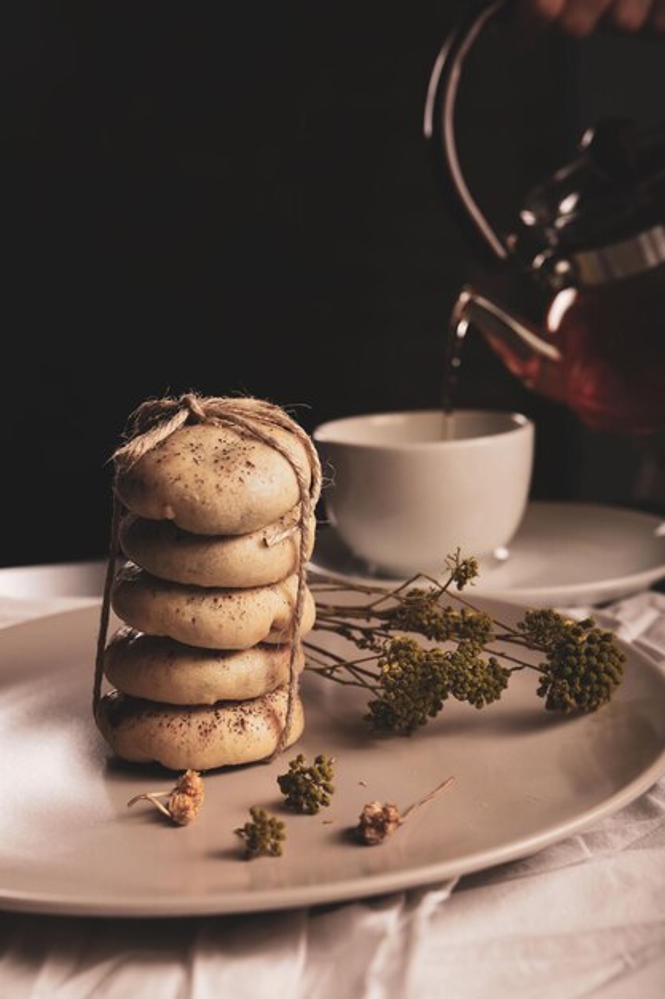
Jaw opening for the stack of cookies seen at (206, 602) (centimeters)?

6.3 centimeters.

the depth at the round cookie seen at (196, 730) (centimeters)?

60.2 centimeters.

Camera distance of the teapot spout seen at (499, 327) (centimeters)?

87.6 centimeters.

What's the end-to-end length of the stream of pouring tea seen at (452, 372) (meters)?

0.055 meters.

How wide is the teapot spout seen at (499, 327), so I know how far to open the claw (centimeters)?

1.6 centimeters.

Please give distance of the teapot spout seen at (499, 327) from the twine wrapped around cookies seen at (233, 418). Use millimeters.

294 millimeters.

